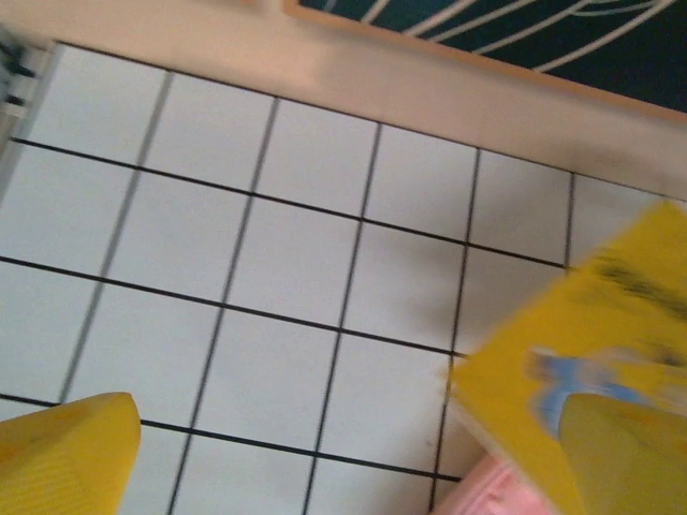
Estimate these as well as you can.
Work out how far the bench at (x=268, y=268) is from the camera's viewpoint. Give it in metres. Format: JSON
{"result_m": 0.361}
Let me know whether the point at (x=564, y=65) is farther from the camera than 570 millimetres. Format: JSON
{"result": false}
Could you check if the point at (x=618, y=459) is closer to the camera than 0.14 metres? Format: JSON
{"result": true}
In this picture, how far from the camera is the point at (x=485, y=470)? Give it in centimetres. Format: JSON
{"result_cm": 31.3}
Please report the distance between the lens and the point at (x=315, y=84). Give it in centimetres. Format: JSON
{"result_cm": 36.7}
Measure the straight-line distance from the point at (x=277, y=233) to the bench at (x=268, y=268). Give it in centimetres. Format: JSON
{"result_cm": 3.2}
